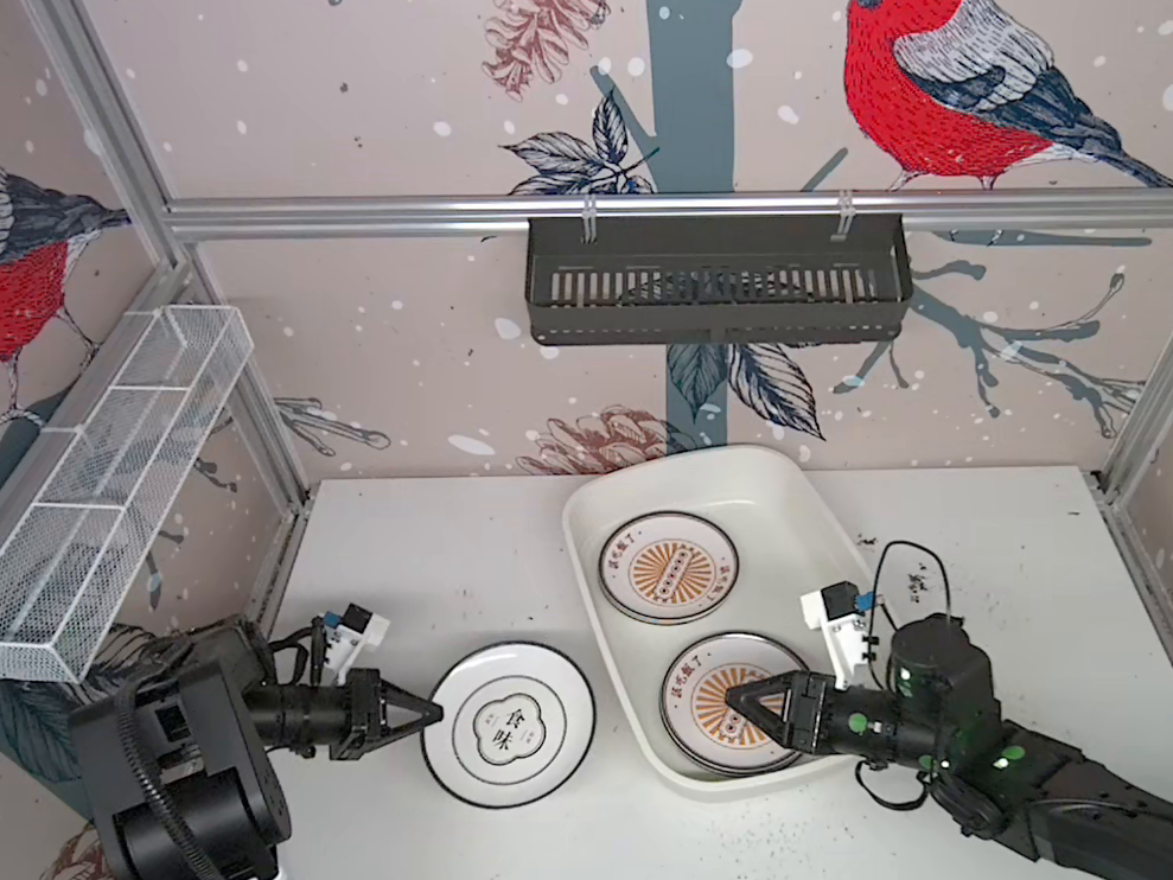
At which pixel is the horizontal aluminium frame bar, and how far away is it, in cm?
(1165, 211), 94.1 cm
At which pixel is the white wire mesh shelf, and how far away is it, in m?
(36, 613), 0.709 m
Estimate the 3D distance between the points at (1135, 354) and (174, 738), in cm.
114.4
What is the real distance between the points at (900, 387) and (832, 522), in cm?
24.3
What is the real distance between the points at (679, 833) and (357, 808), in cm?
33.1
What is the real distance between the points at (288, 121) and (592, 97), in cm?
31.8
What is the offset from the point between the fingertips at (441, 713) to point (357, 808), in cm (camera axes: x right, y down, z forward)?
-8.0, 9.3, -2.0
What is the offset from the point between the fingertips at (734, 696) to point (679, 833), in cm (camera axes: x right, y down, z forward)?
-4.8, 16.4, 12.4
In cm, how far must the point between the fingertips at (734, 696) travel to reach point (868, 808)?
25.6
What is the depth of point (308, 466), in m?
1.25
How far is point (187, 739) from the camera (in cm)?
57.0
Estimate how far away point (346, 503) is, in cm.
124.2
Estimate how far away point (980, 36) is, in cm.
84.2
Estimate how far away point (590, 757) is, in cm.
85.5
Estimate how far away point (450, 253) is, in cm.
101.3
